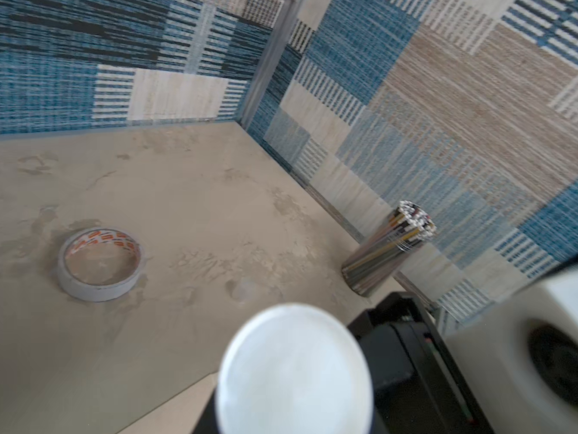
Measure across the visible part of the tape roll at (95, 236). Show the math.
Physical size ≈ 9.4 cm
Edges: (100, 226), (100, 301)
Size in pixels = 301 - 226 = 75 px
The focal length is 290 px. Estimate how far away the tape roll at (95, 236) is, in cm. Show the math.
Distance = focal length · physical size / size in pixels = 290 · 9.4 / 75 = 36.3 cm
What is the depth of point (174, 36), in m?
0.581
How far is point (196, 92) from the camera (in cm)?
71.4
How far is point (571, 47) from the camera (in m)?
0.492
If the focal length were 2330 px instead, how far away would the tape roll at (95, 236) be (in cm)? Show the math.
Distance = focal length · physical size / size in pixels = 2330 · 9.4 / 75 = 292.0 cm
